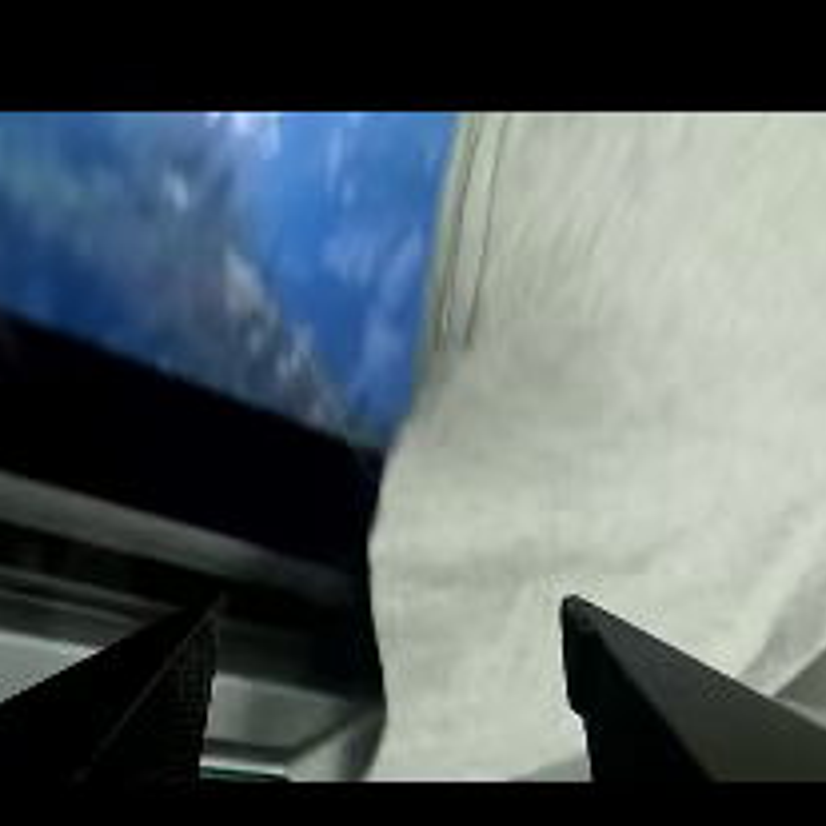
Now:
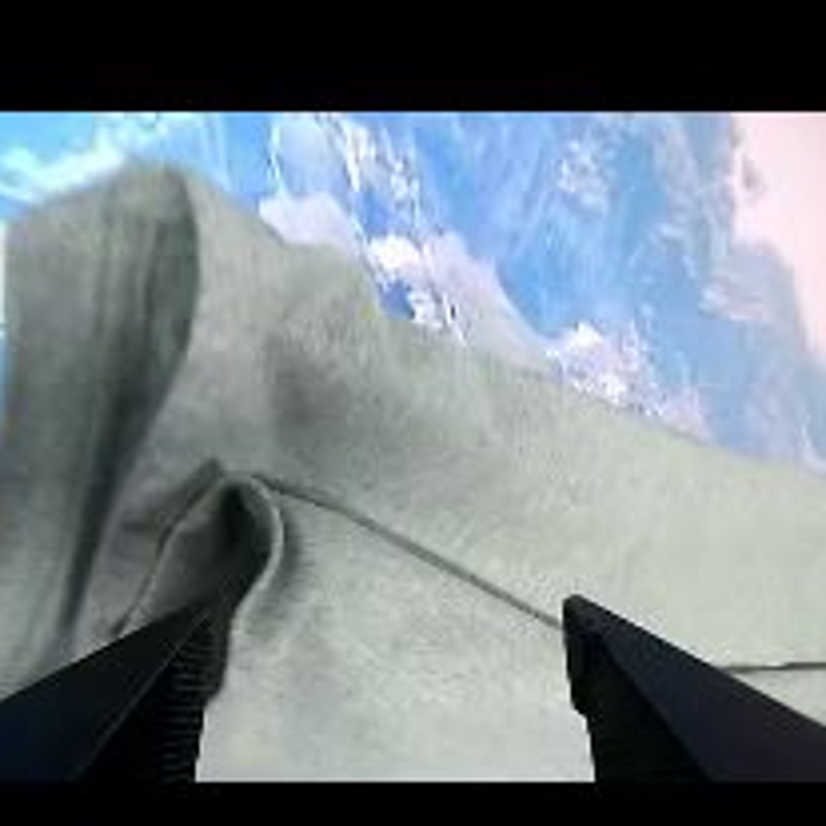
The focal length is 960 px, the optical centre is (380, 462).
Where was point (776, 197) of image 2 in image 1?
out of view
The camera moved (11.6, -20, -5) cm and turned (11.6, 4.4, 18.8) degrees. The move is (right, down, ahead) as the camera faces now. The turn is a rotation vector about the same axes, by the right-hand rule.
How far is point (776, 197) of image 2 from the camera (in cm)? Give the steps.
Match in image 1: out of view, so can't triangulate
Depth ≈ 35.6 cm
